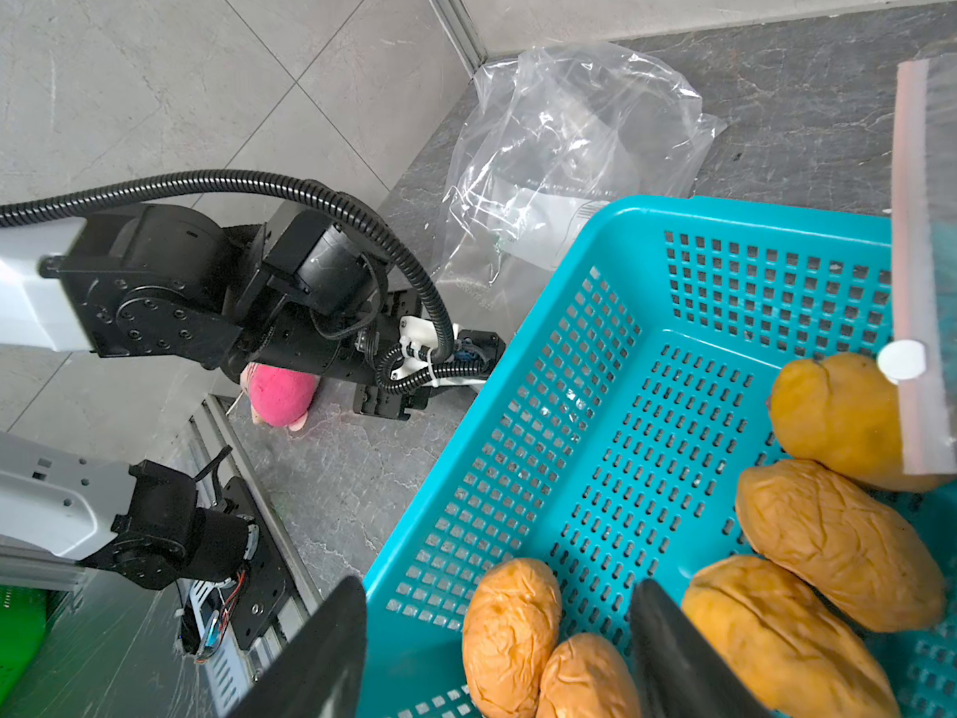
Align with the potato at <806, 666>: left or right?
Hmm, right.
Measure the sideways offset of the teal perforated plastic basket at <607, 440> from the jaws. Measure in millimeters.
Roughly 77 millimeters to the right for the teal perforated plastic basket at <607, 440>.
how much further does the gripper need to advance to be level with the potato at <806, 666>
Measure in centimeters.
The potato at <806, 666>: 5.0 centimeters.
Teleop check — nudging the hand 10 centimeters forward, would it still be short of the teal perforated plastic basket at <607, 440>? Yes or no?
yes
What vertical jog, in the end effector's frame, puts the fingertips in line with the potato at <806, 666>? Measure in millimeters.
The gripper's vertical error to the potato at <806, 666>, expressed in its own frame, is 110 millimeters down.
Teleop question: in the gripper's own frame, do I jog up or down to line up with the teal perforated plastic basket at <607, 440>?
To aim directly at the teal perforated plastic basket at <607, 440>, the end effector must shift, in its own frame, down.
